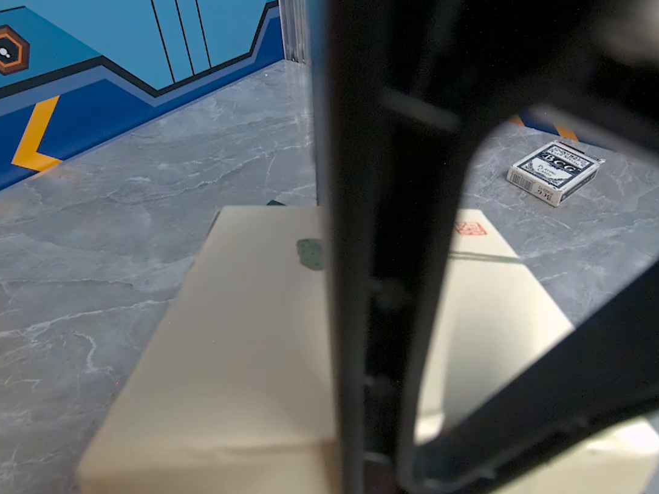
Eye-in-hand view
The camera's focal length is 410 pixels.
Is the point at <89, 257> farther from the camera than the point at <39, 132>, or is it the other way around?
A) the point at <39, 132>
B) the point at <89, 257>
A) the point at <39, 132>
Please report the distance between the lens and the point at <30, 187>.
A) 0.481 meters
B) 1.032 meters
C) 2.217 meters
A) 0.481 meters
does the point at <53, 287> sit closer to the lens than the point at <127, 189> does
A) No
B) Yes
B) Yes
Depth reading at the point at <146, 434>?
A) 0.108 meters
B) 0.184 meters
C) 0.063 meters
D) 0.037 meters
C) 0.063 meters
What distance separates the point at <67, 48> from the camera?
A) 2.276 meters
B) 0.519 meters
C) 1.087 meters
B) 0.519 meters
